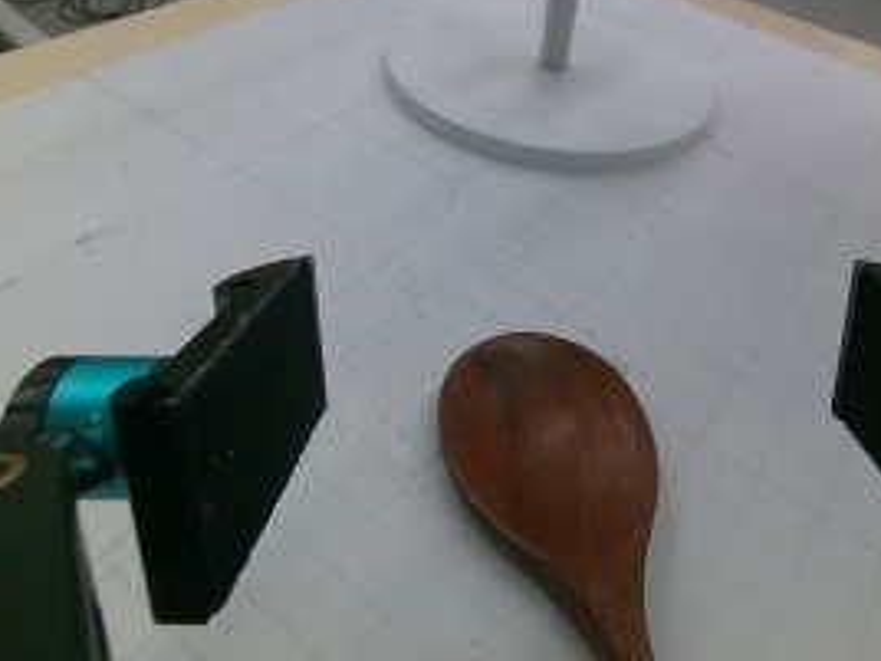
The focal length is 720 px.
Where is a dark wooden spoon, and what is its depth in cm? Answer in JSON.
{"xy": [540, 416], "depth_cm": 25.9}
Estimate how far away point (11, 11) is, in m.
1.567
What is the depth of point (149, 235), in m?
0.312
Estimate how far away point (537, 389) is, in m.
0.265
